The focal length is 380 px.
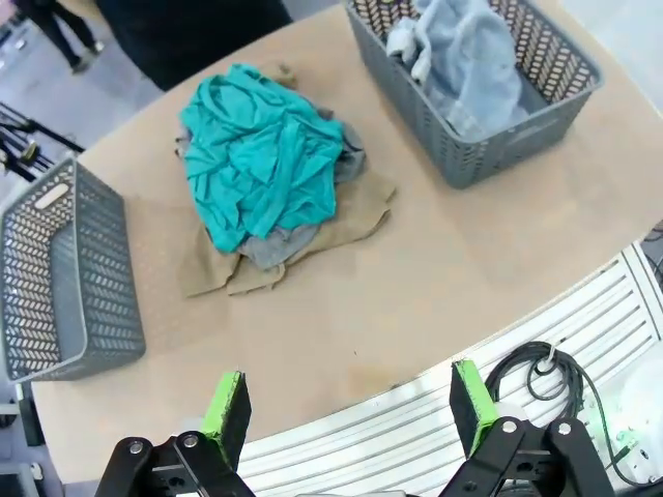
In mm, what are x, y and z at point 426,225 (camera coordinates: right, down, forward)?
(114, -32, 444)

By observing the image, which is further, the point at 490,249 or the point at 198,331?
the point at 198,331

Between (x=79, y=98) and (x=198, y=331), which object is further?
(x=79, y=98)

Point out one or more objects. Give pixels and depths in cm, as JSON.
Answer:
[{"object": "table", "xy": [435, 281], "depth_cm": 42.6}]

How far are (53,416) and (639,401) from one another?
0.990 meters

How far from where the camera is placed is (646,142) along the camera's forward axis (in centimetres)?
40.2

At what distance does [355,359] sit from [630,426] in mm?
457

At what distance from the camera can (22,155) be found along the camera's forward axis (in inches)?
39.81

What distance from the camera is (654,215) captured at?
378mm

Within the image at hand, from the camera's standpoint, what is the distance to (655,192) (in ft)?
1.261

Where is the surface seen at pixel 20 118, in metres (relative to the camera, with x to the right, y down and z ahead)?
(-1.209, -0.516, 1.028)

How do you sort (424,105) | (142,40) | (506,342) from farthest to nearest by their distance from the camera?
(142,40)
(506,342)
(424,105)

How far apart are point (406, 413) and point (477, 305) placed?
217mm

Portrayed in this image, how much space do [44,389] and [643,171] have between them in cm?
104.1

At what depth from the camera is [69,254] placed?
1.819 ft

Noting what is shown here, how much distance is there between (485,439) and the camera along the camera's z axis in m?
0.092

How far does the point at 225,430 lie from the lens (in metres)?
0.103

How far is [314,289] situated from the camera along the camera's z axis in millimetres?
453
